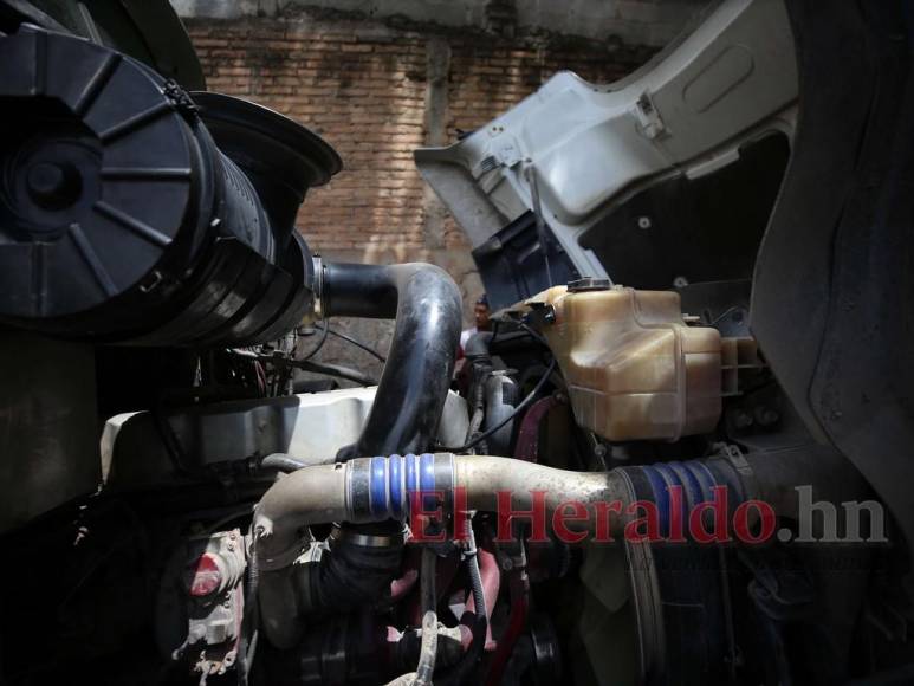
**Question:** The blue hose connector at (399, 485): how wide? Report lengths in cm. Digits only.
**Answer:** 9.5

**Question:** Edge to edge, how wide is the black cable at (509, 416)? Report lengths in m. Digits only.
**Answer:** 0.010

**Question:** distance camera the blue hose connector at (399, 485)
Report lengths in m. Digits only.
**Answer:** 0.844

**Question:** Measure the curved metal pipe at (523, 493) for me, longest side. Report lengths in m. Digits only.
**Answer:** 0.891

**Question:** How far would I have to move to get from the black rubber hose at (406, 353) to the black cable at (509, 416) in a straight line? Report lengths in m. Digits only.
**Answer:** 0.290

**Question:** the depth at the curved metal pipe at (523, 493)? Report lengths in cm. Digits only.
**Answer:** 85.9

